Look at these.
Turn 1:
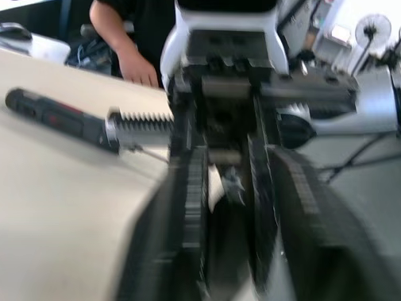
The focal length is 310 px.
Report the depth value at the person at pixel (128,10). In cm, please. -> 88.7
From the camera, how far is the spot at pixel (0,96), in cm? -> 44.3
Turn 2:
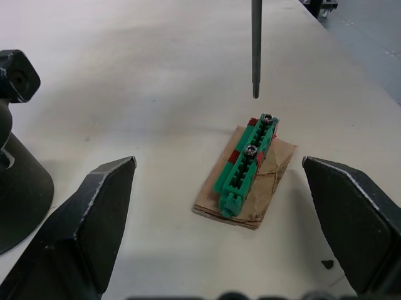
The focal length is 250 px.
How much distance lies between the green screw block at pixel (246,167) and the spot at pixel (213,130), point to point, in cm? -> 3.4
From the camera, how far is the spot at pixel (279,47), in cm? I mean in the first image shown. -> 13.1
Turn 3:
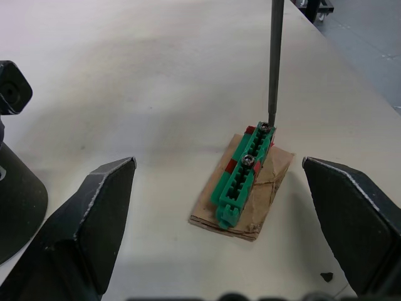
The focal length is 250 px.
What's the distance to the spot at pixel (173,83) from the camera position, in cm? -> 16.0
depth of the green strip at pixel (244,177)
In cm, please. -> 9.9
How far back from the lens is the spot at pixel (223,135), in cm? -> 12.6
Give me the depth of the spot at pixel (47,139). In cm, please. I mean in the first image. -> 40.2
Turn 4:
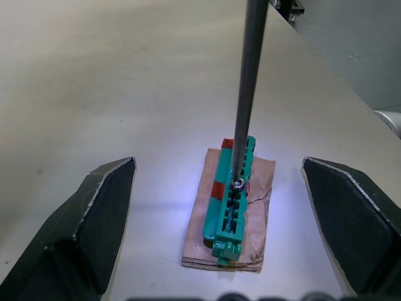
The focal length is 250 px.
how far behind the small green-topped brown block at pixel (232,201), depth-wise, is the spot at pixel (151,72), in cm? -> 7.2
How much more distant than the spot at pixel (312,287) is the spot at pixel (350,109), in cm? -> 5.4
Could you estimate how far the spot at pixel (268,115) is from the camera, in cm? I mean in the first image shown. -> 12.1
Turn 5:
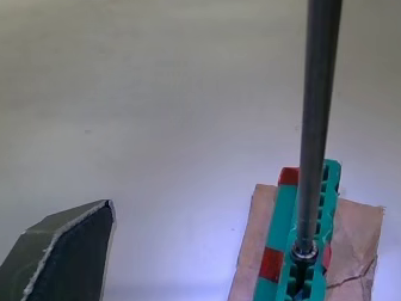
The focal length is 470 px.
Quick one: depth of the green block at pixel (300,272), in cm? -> 8.6
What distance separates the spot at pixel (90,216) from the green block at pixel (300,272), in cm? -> 4.1
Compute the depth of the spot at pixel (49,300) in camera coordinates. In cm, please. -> 6.9
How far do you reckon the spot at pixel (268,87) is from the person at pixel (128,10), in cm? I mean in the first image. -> 88.2
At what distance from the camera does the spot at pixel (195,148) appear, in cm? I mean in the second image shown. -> 12.0
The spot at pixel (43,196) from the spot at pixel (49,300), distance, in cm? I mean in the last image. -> 5.0
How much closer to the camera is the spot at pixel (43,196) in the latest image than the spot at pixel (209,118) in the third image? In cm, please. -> 2.0
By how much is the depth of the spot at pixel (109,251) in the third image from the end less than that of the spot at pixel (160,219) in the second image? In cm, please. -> 2.5
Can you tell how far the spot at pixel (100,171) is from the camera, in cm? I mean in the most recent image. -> 12.0
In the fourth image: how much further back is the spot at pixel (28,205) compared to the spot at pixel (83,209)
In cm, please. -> 3.1
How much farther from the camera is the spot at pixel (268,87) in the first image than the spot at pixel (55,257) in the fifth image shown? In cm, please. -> 5.2
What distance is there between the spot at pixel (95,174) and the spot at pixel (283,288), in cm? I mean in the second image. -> 7.1
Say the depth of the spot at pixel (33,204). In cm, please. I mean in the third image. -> 9.8
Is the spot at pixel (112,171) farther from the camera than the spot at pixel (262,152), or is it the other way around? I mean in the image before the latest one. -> spot at pixel (262,152)
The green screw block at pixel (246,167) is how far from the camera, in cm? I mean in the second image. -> 10.1
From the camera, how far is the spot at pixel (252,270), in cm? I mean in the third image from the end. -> 8.5
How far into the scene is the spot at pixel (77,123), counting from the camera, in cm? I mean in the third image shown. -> 13.8
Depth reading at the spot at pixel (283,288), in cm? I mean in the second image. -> 8.0
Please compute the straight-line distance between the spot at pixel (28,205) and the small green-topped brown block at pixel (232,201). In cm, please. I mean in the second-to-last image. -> 7.9
